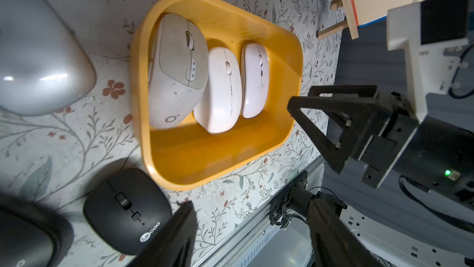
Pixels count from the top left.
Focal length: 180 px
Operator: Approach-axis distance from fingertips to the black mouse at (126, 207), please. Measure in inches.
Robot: Approximately 1.9 in
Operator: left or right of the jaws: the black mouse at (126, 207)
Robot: Left
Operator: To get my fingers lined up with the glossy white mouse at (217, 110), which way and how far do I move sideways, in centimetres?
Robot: Left by 4.0 cm
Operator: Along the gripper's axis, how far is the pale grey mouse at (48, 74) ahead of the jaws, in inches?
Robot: Approximately 2.0 in
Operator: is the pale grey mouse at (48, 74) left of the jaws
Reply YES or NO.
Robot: YES
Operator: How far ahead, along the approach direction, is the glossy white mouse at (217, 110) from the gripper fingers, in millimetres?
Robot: Approximately 129 mm
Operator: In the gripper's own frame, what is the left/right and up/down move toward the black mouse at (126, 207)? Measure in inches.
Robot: Left by 4.6 in, down by 2.6 in
